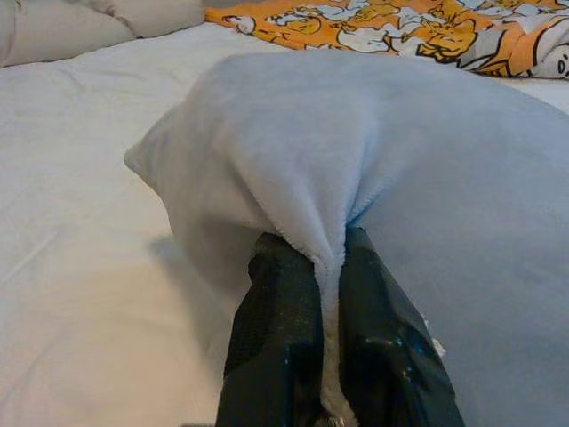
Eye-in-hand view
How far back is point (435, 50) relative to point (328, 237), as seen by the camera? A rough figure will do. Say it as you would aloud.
Six hundred four millimetres

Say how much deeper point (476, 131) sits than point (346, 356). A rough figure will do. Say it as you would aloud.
Sixty-six millimetres

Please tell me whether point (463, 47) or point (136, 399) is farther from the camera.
Point (463, 47)

